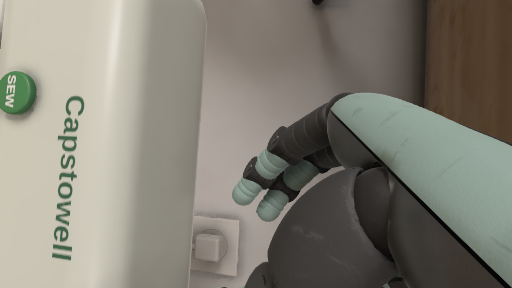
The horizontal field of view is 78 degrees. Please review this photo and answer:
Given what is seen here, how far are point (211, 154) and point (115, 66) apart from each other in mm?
356

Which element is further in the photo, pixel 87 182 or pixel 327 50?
pixel 327 50

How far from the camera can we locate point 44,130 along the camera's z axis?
6.23 inches

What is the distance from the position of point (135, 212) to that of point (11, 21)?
12.1 centimetres

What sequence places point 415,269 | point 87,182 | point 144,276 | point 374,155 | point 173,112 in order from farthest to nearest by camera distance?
point 173,112 → point 144,276 → point 87,182 → point 374,155 → point 415,269

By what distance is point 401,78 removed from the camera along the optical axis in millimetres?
448

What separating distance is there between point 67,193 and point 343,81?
40.0cm

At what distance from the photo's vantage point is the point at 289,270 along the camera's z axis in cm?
8.2

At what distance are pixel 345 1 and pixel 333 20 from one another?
0.032 metres

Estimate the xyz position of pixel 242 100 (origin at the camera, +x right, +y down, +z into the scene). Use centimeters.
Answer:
(-2.1, -6.9, 50.3)

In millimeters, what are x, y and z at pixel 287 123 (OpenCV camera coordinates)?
(48, -31, 483)

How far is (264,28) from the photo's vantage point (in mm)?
502

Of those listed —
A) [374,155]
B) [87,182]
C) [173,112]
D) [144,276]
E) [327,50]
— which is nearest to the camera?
[374,155]

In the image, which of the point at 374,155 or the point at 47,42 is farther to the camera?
the point at 47,42

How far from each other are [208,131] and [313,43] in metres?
0.212

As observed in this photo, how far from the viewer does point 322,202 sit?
0.079 m

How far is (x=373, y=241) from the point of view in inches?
2.87

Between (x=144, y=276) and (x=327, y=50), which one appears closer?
(x=144, y=276)

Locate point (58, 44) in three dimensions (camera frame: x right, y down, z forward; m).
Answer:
(-0.099, -0.050, 0.160)

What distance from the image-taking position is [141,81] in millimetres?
167

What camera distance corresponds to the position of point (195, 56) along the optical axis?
22.6cm

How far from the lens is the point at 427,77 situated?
42.6 cm

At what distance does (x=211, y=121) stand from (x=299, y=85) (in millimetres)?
150
